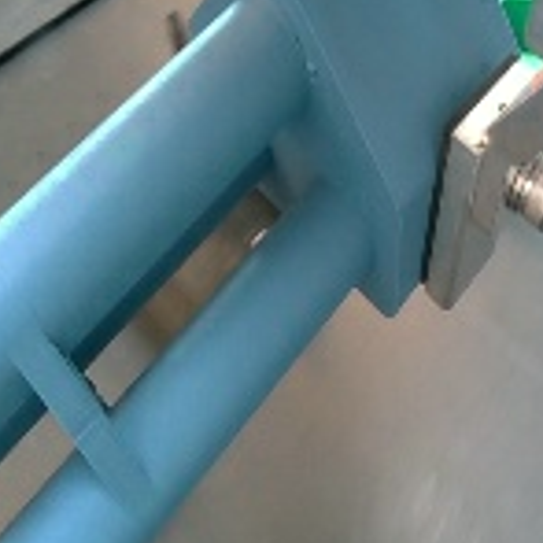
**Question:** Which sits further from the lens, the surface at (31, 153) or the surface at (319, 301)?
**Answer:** I think the surface at (31, 153).

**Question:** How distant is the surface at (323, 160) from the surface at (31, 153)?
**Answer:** About 353 millimetres apart.

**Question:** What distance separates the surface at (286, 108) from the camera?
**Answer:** 118 millimetres, roughly.

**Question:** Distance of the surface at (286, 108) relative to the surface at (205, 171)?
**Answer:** I'd say 20 millimetres.

